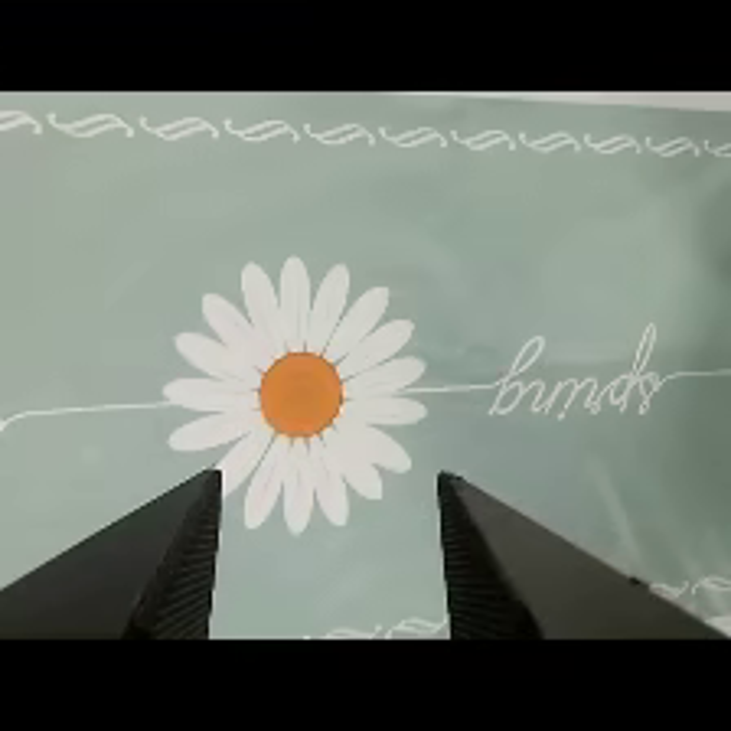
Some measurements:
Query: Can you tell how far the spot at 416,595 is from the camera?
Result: 37.0 centimetres
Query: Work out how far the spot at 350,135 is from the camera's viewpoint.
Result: 34.7 centimetres
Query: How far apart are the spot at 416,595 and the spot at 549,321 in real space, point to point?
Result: 14.7 centimetres
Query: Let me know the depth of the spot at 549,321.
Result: 38.3 centimetres
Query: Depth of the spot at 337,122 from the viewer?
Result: 34.5 centimetres
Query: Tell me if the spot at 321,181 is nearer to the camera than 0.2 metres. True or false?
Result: false
